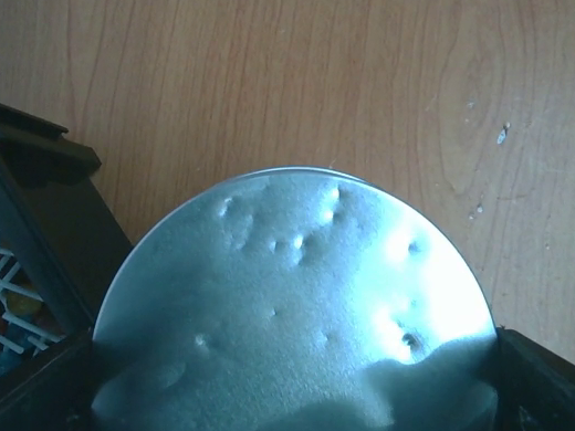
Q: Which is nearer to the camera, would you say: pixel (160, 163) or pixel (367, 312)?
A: pixel (367, 312)
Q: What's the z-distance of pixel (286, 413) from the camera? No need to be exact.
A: 3 in
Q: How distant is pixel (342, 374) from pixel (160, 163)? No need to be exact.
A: 6 in
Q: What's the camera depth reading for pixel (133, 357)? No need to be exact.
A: 3 in
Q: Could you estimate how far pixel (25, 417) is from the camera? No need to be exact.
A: 3 in
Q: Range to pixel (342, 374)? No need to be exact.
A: 3 in
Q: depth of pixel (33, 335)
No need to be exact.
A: 7 in
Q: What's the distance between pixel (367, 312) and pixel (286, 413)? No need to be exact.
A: 1 in
